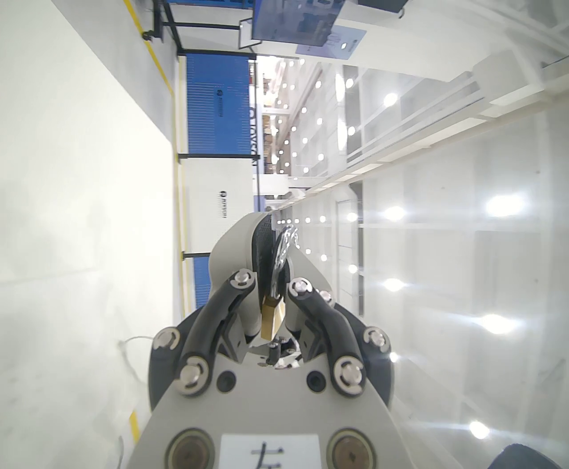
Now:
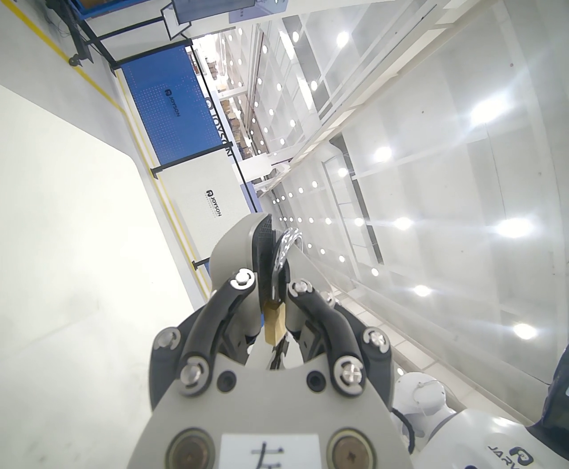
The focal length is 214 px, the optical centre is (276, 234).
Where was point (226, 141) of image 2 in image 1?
[254, 152]
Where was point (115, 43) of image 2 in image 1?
[188, 33]
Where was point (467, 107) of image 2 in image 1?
[485, 197]
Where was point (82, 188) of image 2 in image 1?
[126, 160]
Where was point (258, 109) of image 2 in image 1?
[294, 134]
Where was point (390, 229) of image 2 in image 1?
[379, 286]
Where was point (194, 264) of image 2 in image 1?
[184, 254]
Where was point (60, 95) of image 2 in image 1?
[123, 61]
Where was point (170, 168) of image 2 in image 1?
[196, 159]
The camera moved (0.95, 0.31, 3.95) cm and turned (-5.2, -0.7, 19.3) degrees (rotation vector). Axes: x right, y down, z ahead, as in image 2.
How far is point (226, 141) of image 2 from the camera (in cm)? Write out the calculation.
Same point in image 1: (254, 152)
Lens distortion: small
Without the rotation = (254, 152) rotated by (5.2, 0.7, -19.3) degrees = (226, 142)
Shift in y = 142 − 141 = 1 px, too small to triangulate
Estimated depth ≈ 295.5 cm
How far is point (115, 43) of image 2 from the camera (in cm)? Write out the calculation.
Same point in image 1: (188, 33)
Lens distortion: too large to triangulate
Estimated depth ≈ 224.8 cm
